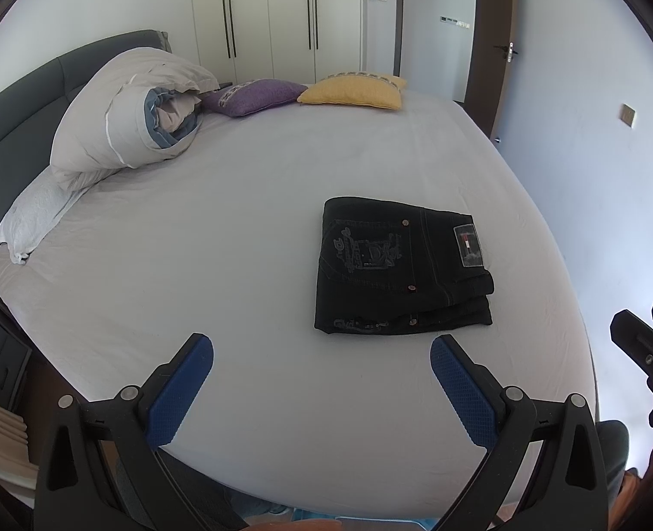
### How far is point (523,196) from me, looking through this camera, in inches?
21.5

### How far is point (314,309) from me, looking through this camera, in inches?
14.0

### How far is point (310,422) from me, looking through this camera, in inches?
10.1

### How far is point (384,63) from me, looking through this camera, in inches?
98.6

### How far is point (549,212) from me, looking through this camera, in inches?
54.4

